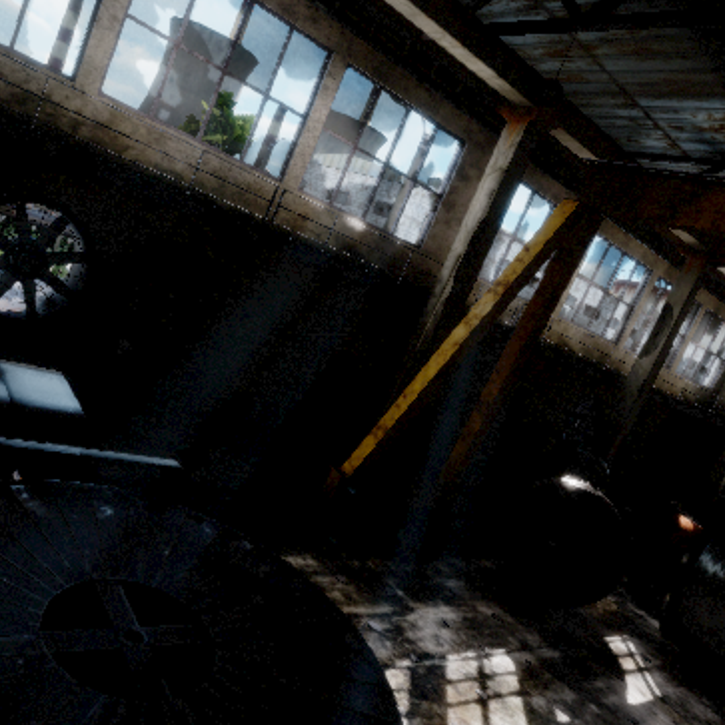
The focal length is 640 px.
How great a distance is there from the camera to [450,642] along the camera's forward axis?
865 centimetres

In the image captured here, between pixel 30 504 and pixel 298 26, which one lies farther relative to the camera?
pixel 298 26

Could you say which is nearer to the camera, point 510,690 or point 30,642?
point 30,642

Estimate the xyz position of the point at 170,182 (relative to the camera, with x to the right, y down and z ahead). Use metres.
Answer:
(-3.42, -3.19, 11.02)

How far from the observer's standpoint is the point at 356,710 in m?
2.38

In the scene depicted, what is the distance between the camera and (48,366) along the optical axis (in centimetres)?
942

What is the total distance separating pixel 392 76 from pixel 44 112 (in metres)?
6.76

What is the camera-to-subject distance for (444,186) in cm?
1489

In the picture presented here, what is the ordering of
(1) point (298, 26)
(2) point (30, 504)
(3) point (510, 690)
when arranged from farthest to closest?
1. (1) point (298, 26)
2. (3) point (510, 690)
3. (2) point (30, 504)

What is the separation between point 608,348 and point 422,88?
11647 millimetres

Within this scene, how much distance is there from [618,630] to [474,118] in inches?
423

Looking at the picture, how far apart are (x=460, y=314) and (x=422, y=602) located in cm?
521

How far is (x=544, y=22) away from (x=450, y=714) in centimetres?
923

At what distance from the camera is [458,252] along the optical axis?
38.8 feet

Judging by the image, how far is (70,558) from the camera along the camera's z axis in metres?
2.48

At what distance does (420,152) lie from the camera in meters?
19.8

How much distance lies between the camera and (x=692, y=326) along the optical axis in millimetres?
24194

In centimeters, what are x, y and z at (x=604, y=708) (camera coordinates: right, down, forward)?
(315, 455, 879)

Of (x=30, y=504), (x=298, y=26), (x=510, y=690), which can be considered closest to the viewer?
(x=30, y=504)

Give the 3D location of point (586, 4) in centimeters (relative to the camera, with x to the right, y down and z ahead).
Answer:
(373, -605, 1096)

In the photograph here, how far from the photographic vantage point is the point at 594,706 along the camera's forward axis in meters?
8.72

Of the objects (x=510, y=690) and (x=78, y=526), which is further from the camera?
(x=510, y=690)

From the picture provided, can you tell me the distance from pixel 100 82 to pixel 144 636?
9.94m
